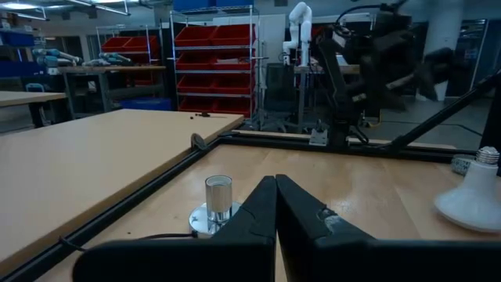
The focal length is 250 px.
Imagine arms parked at each side of the frame. Which arm, right or left, would need to stretch less to reach the bulb located at (468, 204)? Answer: right
To stop the round silver socket disc located at (204, 226) from being pushed sideways into the bulb located at (468, 204), which side of the round silver socket disc located at (204, 226) should a stopper go on, left or right, as the camera sees it? Answer: right
